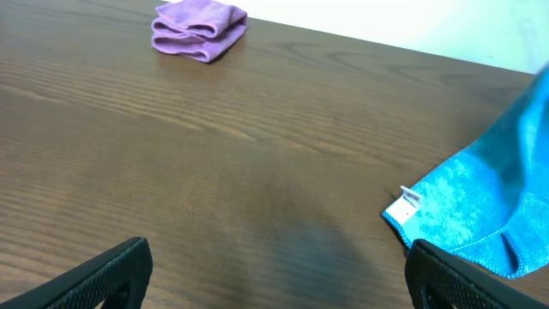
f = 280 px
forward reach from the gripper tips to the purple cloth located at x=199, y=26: 374 millimetres
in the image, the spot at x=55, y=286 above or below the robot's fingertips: below
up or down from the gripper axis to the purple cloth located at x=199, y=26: up
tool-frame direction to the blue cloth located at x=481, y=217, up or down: down
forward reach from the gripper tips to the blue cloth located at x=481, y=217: 158 millimetres
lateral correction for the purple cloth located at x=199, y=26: left
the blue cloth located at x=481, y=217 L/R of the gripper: right
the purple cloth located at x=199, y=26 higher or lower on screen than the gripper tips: higher
